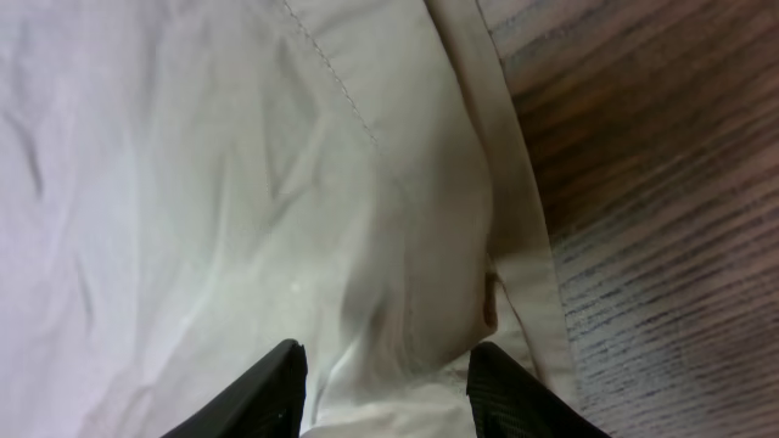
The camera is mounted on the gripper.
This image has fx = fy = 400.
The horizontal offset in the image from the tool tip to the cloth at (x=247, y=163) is 4.7 centimetres to the left.
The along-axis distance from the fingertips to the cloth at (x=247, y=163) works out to 5.8 centimetres.
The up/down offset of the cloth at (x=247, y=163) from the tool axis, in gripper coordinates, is 3.2 centimetres up.
